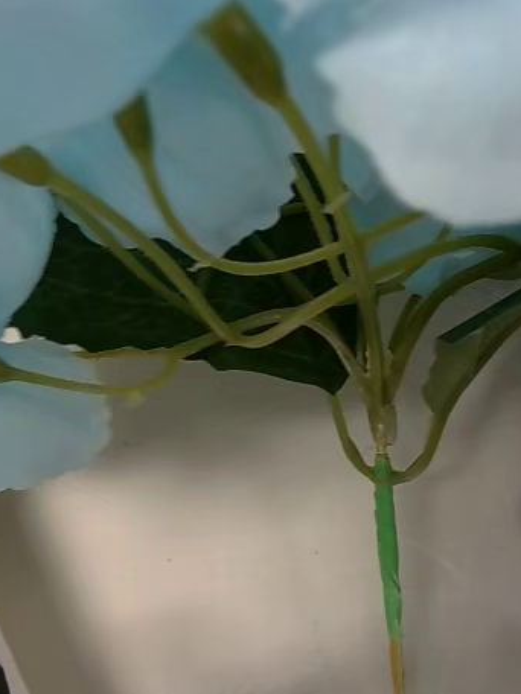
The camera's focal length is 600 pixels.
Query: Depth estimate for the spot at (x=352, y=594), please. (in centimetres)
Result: 14.5 centimetres
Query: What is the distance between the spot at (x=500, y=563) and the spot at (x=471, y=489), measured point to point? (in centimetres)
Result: 2.1 centimetres
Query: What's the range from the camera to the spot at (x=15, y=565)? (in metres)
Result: 0.147 metres
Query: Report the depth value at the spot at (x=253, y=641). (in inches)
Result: 5.8 inches
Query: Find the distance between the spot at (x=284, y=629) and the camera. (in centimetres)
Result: 14.6 centimetres
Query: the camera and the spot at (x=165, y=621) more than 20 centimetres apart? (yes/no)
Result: no
